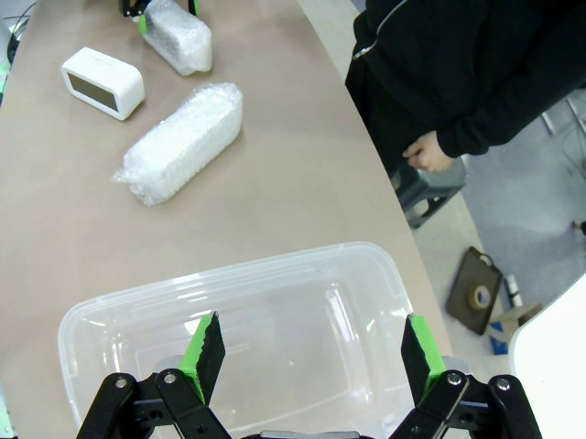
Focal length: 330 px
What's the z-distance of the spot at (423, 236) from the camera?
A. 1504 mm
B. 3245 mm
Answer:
A
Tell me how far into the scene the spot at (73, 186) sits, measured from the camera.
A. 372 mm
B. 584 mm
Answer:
A
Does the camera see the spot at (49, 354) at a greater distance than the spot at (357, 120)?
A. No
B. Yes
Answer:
A
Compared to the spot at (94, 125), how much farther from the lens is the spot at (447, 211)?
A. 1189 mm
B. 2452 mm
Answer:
A
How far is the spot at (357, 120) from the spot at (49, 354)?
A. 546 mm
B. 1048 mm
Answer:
A
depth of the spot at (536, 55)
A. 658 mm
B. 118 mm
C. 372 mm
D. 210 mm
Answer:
C
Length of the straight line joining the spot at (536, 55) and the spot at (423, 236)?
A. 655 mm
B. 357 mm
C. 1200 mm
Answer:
C
